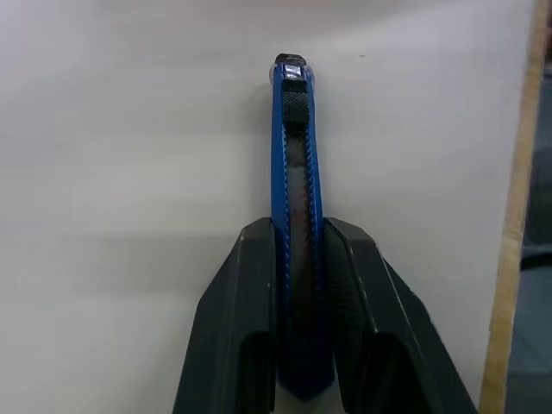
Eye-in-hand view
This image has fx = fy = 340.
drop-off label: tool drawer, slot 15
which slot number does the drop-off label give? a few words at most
slot 15

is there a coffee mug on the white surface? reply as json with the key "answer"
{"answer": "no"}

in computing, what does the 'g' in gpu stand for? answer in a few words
graphics

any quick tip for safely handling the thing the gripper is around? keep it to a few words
keep the blade retracted

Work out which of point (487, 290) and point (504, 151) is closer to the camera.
Point (487, 290)

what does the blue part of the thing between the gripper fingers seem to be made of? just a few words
plastic

